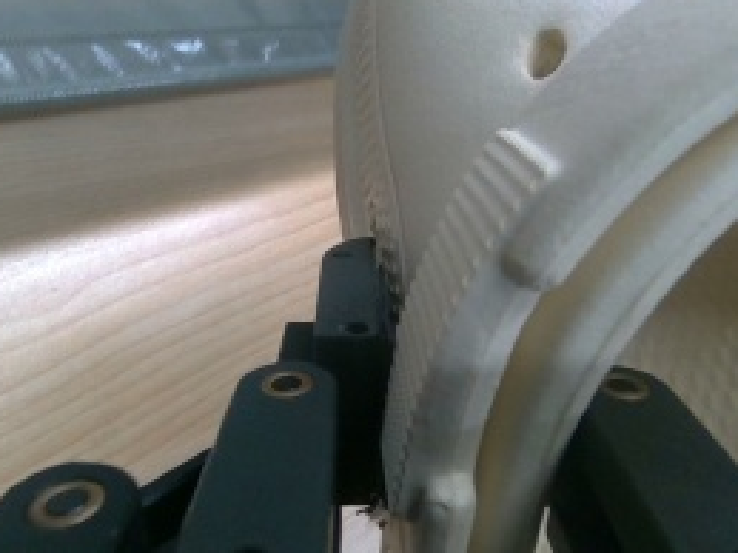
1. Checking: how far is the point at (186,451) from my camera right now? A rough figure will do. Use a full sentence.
The estimated depth of the point at (186,451) from the camera is 0.25 meters.
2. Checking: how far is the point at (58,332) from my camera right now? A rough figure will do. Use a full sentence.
The estimated depth of the point at (58,332) from the camera is 0.24 meters.
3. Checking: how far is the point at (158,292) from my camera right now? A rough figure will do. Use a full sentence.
The estimated depth of the point at (158,292) from the camera is 0.26 meters.
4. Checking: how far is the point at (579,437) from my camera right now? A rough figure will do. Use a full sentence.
The estimated depth of the point at (579,437) from the camera is 0.07 meters.
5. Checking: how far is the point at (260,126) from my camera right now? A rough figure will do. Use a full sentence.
The estimated depth of the point at (260,126) from the camera is 0.32 meters.
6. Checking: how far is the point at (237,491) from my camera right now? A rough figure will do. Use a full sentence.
The estimated depth of the point at (237,491) from the camera is 0.06 meters.
